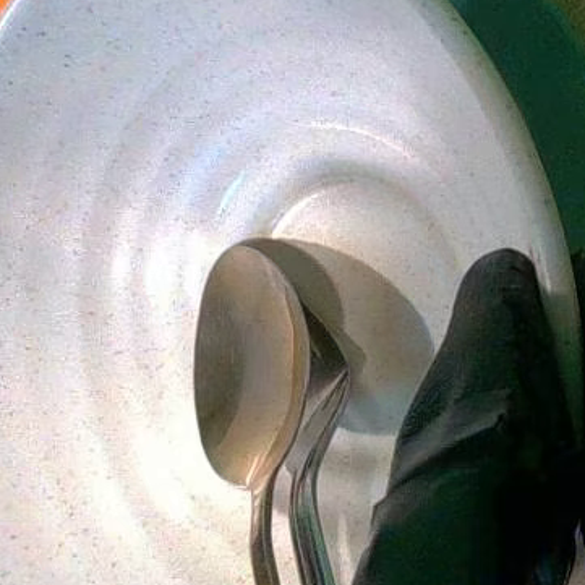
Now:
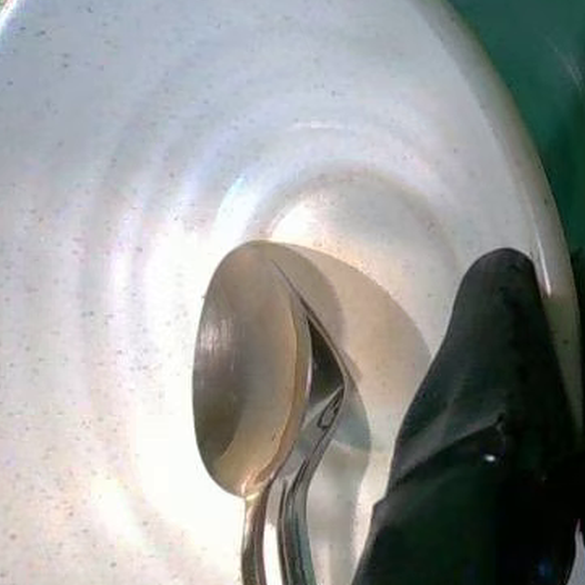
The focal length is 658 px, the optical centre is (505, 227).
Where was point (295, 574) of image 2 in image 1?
moved
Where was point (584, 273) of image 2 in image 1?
on the gripper
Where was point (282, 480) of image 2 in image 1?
moved
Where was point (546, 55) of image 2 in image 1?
hidden
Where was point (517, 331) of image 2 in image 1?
on the gripper
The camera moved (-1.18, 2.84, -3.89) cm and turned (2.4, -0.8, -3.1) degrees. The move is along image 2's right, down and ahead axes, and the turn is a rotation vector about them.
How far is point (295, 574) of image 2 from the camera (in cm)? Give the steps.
Same point in image 1: it moved, so can't triangulate
Depth by eye ≈ 14.4 cm
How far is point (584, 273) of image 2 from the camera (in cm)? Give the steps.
Same point in image 1: it moves with the camera, so can't triangulate
Depth by eye ≈ 8.2 cm
